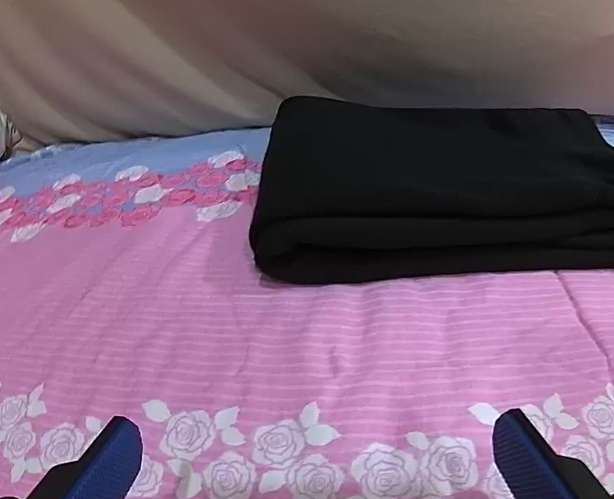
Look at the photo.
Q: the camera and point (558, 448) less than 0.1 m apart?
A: No.
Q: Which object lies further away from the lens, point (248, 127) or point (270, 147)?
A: Point (248, 127).
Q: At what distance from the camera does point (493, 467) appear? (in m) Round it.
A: 0.15 m.
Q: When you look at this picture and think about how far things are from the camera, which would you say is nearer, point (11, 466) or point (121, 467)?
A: Point (121, 467).
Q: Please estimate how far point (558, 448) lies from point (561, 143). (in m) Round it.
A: 0.23 m.
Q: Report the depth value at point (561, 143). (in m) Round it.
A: 0.28 m.
